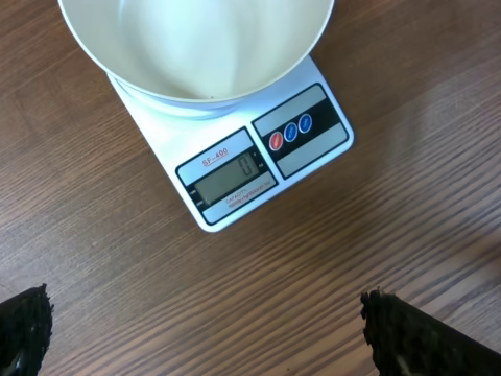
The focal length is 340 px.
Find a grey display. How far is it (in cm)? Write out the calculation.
Position in the image: (239, 170)
Edges: (200, 194), (254, 162)
Size in pixels = √((254 − 200)² + (194 − 162)²) = 63 px
True size ≈ 5.1 cm
Distance from the camera = focal length × true size ÷ size in pixels = 340 × 5.1 ÷ 63 = 27.5 cm
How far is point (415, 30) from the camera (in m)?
0.31
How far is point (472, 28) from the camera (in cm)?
31.4
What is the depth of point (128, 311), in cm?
28.6
